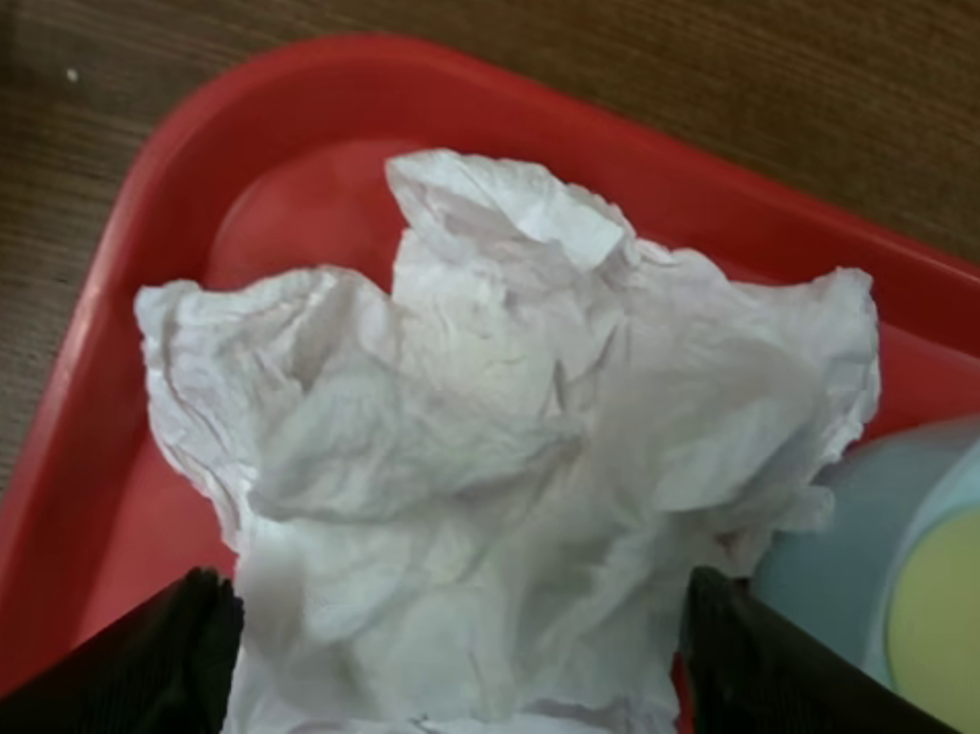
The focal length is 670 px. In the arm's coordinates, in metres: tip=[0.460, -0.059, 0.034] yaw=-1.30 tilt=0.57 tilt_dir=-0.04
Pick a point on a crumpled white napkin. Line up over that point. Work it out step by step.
Crumpled white napkin: at (502, 407)
Going straight down, the gripper lands at: (440, 581)
Error right in the picture ≈ 0.011 m
Error up in the picture ≈ 0.029 m
Picture right, in the arm's axes = (cos(yaw), sin(yaw)) = (cos(-1.30), sin(-1.30)) = (0.267, -0.964)
Picture up, in the arm's axes = (-sin(yaw), cos(yaw)) = (0.964, 0.267)
Move = error right · picture right + error up · picture up = 0.011 · (0.267, -0.964) + 0.029 · (0.964, 0.267) = (0.031, -0.003) m
New position = tip + move = (0.460, -0.059) + (0.031, -0.003) = (0.491, -0.062) m
Distance to move = √(0.031² + (-0.003)²) = 0.031 m
Lined up to begin with (within 0.02 m)? 0.031 ≥ 0.02, so no
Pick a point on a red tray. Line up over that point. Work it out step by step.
Red tray: at (31, 508)
Going straight down, the gripper lands at: (440, 581)
Error right in the picture ≈ -0.065 m
Error up in the picture ≈ 0.012 m
Picture right, in the arm's axes = (cos(yaw), sin(yaw)) = (cos(-1.30), sin(-1.30)) = (0.267, -0.964)
Picture up, in the arm's axes = (-sin(yaw), cos(yaw)) = (0.964, 0.267)
Move = error right · picture right + error up · picture up = -0.065 · (0.267, -0.964) + 0.012 · (0.964, 0.267) = (-0.006, 0.066) m
New position = tip + move = (0.460, -0.059) + (-0.006, 0.066) = (0.454, 0.007) m
Distance to move = √((-0.006)² + 0.066²) = 0.066 m
Lined up to begin with (within 0.02 m)? 0.066 ≥ 0.02, so no
